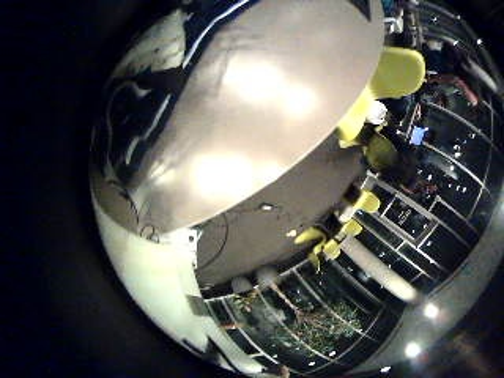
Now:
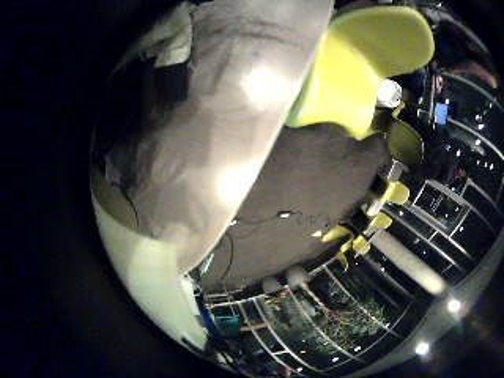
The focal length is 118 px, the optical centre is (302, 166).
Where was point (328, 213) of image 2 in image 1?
[304, 213]
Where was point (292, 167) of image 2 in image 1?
hidden
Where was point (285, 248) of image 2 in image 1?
[260, 245]
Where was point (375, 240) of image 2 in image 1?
[344, 246]
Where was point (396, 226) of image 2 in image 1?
[364, 233]
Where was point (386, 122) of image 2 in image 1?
[368, 136]
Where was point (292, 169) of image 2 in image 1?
hidden
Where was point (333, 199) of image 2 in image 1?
[311, 199]
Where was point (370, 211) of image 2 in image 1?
[343, 217]
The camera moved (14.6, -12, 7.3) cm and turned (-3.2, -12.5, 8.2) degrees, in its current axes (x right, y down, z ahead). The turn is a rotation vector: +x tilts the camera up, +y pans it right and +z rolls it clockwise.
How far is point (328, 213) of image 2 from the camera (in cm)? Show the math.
Same point in image 1: (304, 213)
Lens distortion: small
With the camera's turn undone = (304, 213) rotated by (3.2, 12.5, -8.2) degrees = (336, 204)
Disparity in y = 204 - 213 = -9 px, too small to triangulate
Depth by eye ≈ 183.5 cm
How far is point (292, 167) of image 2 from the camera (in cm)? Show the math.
Same point in image 1: hidden, so can't triangulate
Depth by eye ≈ 108.8 cm
